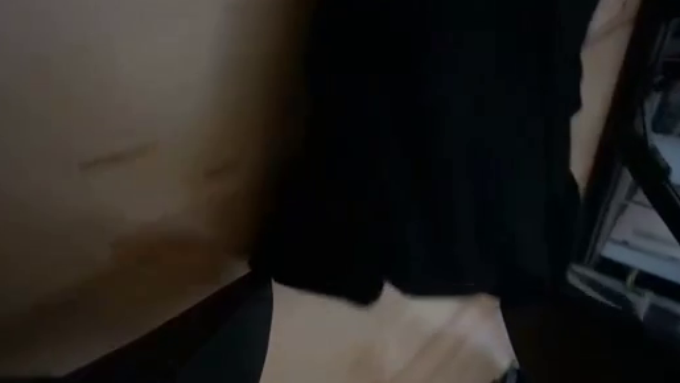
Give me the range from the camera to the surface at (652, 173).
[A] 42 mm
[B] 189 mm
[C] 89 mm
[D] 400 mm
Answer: [D]
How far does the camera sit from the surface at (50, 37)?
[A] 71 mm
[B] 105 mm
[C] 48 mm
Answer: [A]
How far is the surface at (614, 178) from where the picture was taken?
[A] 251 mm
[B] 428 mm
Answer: [B]
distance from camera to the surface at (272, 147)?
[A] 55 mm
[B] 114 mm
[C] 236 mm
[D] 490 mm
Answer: [B]
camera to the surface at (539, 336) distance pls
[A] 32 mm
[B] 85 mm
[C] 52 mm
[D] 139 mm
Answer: [B]
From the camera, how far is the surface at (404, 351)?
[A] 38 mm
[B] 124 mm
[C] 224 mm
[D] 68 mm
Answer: [C]
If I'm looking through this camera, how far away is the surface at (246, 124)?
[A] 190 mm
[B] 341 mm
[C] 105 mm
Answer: [C]
